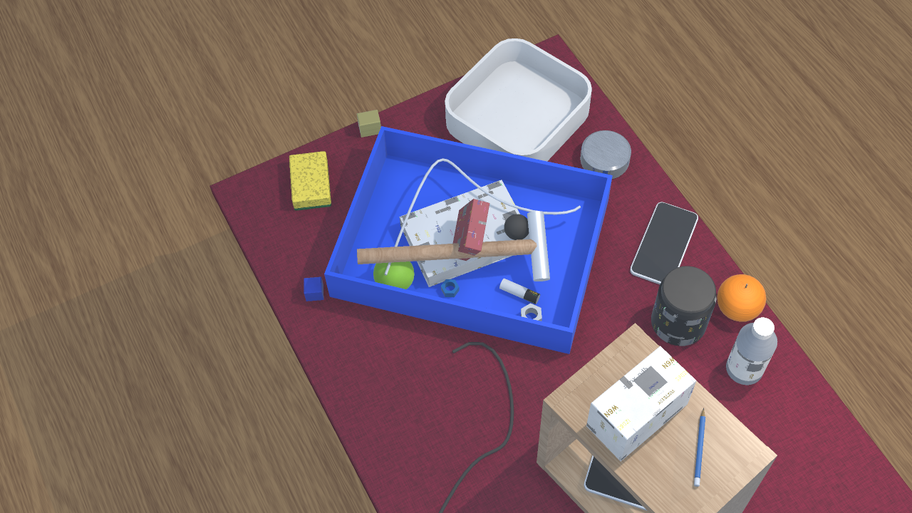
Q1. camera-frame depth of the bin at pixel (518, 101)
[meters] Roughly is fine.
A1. 2.1 metres

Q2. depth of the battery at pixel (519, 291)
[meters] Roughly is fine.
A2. 1.8 metres

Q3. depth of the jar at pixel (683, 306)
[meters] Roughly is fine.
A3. 1.7 metres

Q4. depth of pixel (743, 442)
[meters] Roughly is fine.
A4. 1.5 metres

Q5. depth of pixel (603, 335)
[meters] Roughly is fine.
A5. 1.8 metres

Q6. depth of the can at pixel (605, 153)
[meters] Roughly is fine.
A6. 2.0 metres

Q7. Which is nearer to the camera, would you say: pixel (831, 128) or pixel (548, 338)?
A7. pixel (548, 338)

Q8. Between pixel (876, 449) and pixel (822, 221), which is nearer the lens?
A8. pixel (876, 449)

